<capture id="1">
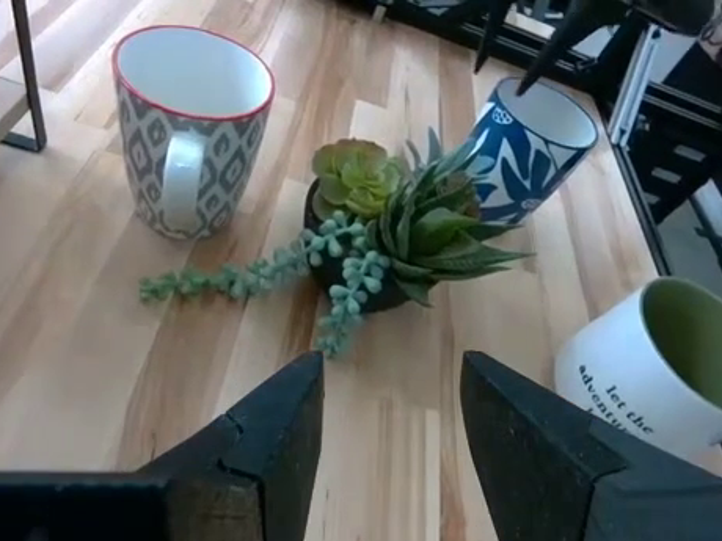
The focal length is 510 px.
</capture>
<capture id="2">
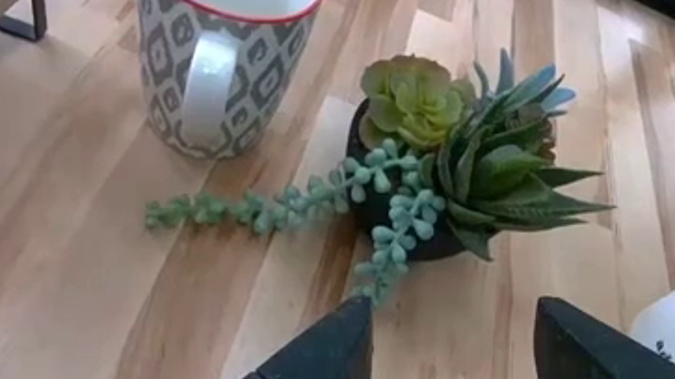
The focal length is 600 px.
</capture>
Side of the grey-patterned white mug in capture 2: left.
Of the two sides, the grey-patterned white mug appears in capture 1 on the left.
